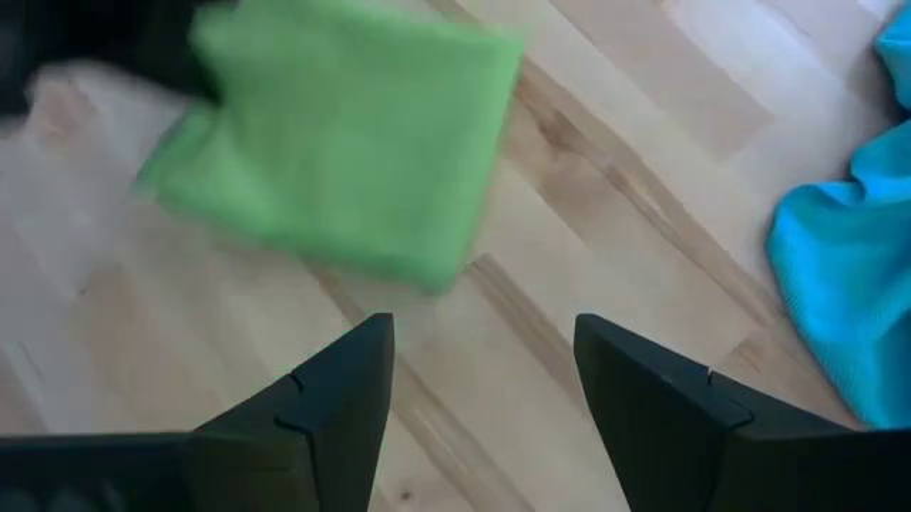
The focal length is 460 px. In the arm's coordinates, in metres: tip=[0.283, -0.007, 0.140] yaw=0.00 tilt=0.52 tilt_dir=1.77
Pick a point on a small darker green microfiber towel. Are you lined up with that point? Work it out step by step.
Small darker green microfiber towel: at (333, 165)
Going straight down, the gripper lands at: (504, 329)
Error right in the picture: about -0.095 m
Error up in the picture: about 0.093 m
Picture right, in the arm's axes = (cos(yaw), sin(yaw)) = (cos(0.00), sin(0.00)) = (1.000, 0.000)
Picture up, in the arm's axes = (-sin(yaw), cos(yaw)) = (0.000, 1.000)
Move = error right * picture right + error up * picture up = -0.095 * (1.000, 0.000) + 0.093 * (0.000, 1.000) = (-0.095, 0.093) m
Goal = tip + move = (0.283, -0.007) + (-0.095, 0.093) = (0.188, 0.086) m
Length of the move = sqrt((-0.095)^2 + 0.093^2) = 0.133 m
Lined up (within 0.02 m)? 0.133 >= 0.02, so no
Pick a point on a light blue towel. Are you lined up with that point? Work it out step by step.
Light blue towel: at (840, 236)
Going straight down, the gripper lands at: (504, 329)
Error right in the picture: about 0.179 m
Error up in the picture: about 0.048 m
Picture right, in the arm's axes = (cos(yaw), sin(yaw)) = (cos(0.00), sin(0.00)) = (1.000, 0.000)
Picture up, in the arm's axes = (-sin(yaw), cos(yaw)) = (0.000, 1.000)
Move = error right * picture right + error up * picture up = 0.179 * (1.000, 0.000) + 0.048 * (0.000, 1.000) = (0.179, 0.048) m
Goal = tip + move = (0.283, -0.007) + (0.179, 0.048) = (0.462, 0.041) m
Length of the move = sqrt(0.179^2 + 0.048^2) = 0.185 m
Lined up (within 0.02 m)? 0.185 >= 0.02, so no
